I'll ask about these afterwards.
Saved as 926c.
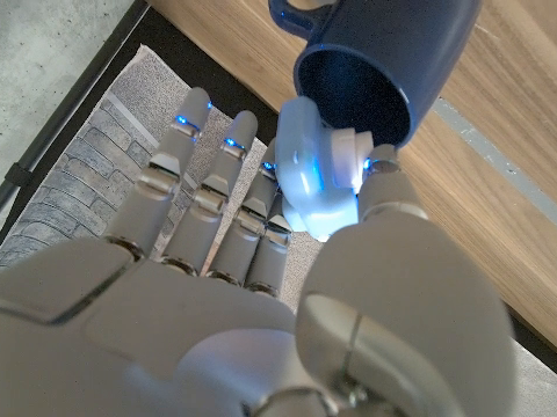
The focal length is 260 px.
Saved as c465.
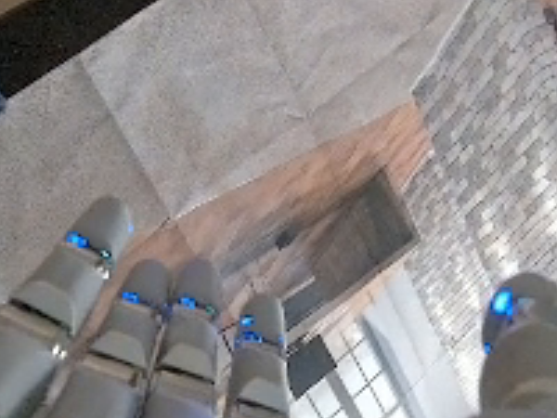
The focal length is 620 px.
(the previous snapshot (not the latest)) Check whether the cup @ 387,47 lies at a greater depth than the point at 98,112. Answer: nope
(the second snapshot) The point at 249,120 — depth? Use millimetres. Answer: 815 millimeters
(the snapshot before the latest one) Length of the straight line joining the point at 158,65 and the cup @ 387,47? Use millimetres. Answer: 337 millimeters
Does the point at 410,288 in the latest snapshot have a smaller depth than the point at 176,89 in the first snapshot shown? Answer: nope
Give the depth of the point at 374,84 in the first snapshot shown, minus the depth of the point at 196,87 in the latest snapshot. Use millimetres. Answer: -599 millimeters
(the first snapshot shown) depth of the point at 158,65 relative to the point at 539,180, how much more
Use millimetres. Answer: 92 millimeters
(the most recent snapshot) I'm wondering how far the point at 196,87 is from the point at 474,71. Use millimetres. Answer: 443 millimeters
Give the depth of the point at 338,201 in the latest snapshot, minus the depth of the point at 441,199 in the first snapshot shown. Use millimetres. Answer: 477 millimeters
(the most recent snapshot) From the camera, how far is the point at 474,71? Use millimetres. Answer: 975 millimeters
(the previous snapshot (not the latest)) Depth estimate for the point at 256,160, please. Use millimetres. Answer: 420 millimeters
